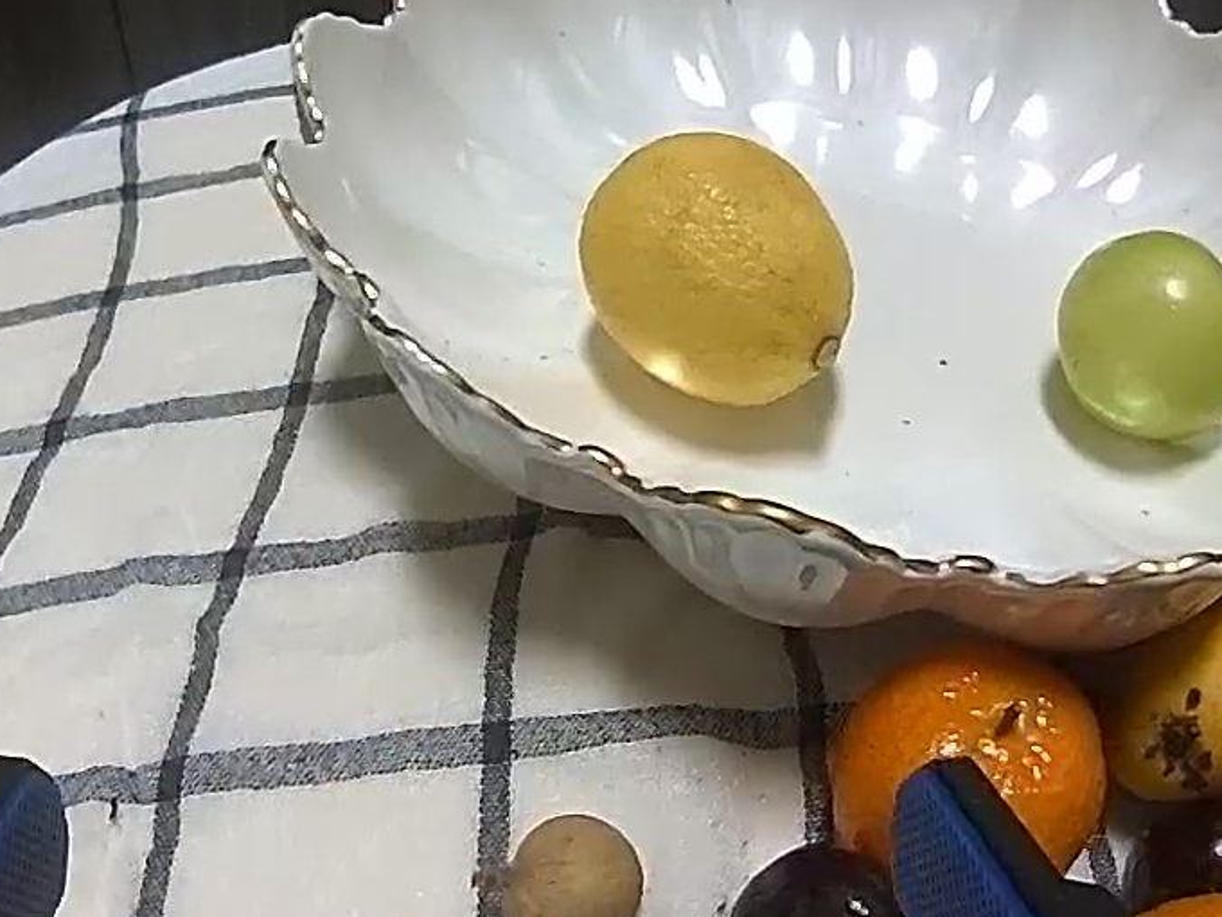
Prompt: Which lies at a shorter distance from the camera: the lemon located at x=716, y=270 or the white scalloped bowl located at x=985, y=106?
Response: The lemon.

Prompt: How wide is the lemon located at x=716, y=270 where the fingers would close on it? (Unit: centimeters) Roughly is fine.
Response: ~6 centimetres.

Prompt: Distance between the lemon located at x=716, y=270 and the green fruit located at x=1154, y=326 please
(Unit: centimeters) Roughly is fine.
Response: ~10 centimetres.

